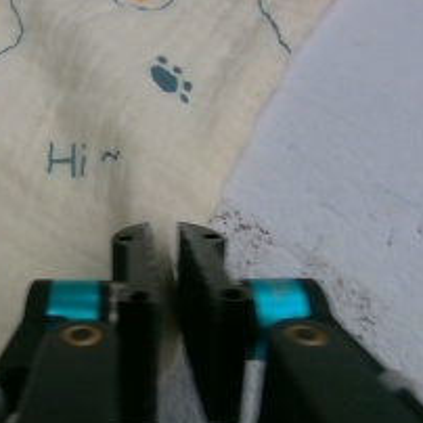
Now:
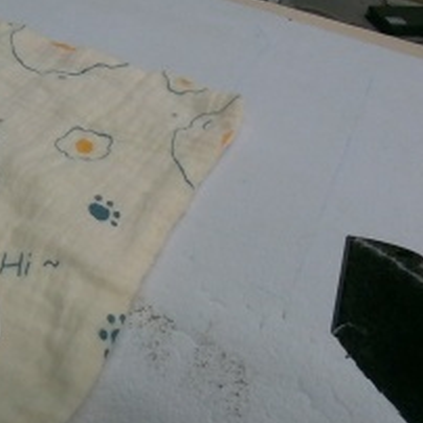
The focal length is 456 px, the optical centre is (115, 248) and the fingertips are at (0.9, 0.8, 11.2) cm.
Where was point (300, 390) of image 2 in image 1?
out of view
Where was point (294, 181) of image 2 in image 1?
out of view
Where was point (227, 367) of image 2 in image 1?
[345, 298]
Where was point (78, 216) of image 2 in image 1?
[137, 85]
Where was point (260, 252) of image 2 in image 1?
[385, 142]
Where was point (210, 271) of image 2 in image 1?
[317, 166]
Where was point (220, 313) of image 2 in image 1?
[333, 223]
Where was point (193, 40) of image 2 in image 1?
out of view
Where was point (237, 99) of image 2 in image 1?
out of view
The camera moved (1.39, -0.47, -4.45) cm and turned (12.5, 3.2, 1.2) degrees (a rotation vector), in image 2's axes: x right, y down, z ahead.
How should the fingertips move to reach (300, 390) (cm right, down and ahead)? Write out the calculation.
In image 1: out of view, so can't triangulate
Estimated depth: about 15.3 cm
Right of the camera = (x - centre x) * depth / focal length = (300 - 115) * 15.3 / 456 = 6.2 cm
Down from the camera = (y - centre y) * depth / focal length = (390 - 248) * 15.3 / 456 = 4.8 cm
Offset = (right, down, depth) - fingertips = (6.2, 4.8, 15.3) - (0.9, 0.8, 11.2) = (5.3, 4.0, 4.1) cm
Between the fingers? no
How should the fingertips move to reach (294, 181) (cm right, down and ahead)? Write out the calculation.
In image 1: out of view, so can't triangulate
Estimated depth: about 22.2 cm
Right of the camera = (x - centre x) * depth / focal length = (294 - 115) * 22.2 / 456 = 8.7 cm
Down from the camera = (y - centre y) * depth / focal length = (181 - 248) * 22.2 / 456 = -3.3 cm
Offset = (right, down, depth) - fingertips = (8.7, -3.3, 22.2) - (0.9, 0.8, 11.2) = (7.8, -4.1, 11.0) cm
Between the fingers? no
